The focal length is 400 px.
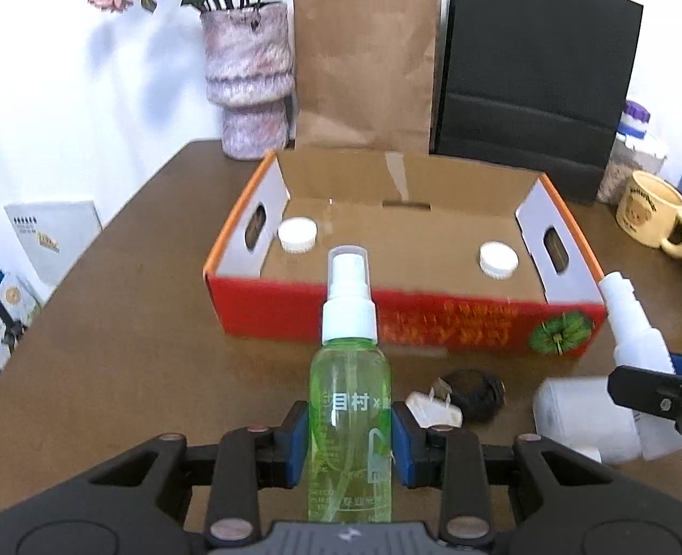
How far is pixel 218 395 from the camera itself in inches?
11.70

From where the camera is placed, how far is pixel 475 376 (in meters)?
0.292

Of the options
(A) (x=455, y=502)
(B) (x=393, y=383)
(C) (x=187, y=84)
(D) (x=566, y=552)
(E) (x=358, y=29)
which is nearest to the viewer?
(D) (x=566, y=552)

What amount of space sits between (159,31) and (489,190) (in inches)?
24.24

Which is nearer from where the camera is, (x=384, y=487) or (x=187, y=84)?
(x=384, y=487)

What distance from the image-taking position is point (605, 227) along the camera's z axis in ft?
1.591

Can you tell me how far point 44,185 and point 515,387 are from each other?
1.127 m

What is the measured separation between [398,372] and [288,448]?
0.741 ft

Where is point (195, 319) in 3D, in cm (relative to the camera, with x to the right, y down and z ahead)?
(-13.5, 3.8, 35.7)

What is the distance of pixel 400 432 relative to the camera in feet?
0.379

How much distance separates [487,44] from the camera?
428 millimetres

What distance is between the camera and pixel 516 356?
0.323 metres

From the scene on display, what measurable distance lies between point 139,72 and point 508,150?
0.662 m

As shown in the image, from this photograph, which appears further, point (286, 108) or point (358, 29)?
point (286, 108)

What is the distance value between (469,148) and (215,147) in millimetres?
415

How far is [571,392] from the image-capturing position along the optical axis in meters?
0.251

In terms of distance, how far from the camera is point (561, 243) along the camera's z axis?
36.9 cm

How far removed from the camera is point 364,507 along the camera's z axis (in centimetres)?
11.9

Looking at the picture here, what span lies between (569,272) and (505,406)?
151 mm

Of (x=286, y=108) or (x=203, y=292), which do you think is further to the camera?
(x=286, y=108)

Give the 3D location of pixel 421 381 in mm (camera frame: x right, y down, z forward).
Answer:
(64, 82, 309)

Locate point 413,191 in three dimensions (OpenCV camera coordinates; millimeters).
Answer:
(88, -105, 480)

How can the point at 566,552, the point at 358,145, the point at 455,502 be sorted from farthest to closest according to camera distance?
the point at 358,145
the point at 455,502
the point at 566,552
